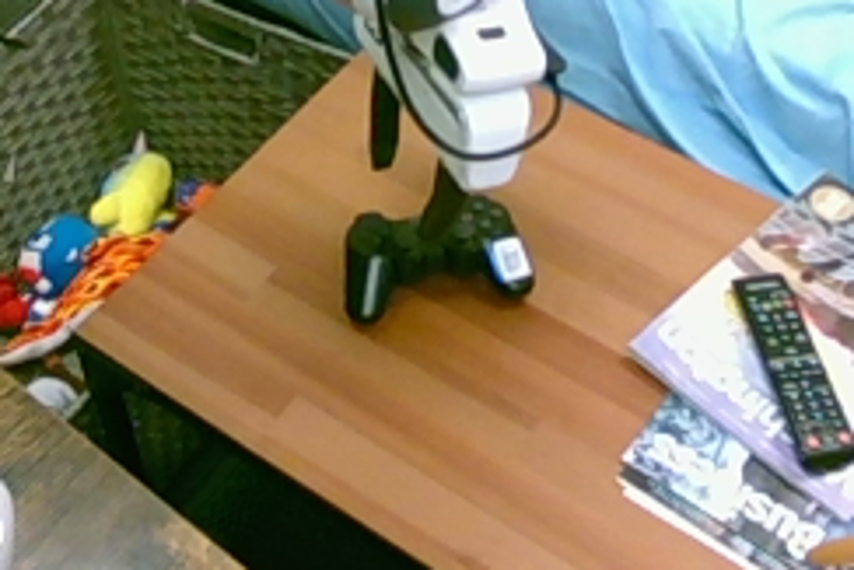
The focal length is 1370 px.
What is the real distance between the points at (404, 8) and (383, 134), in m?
0.275
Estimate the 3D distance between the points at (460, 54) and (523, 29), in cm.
5.3
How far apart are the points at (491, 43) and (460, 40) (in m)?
0.021
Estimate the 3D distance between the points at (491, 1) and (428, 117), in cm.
10.8
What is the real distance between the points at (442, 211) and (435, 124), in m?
0.078
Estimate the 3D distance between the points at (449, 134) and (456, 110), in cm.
2.0
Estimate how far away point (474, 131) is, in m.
0.907
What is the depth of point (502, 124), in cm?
91.3
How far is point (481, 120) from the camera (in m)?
0.905
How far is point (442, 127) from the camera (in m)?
0.959
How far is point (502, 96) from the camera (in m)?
0.911
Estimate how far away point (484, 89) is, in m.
0.897
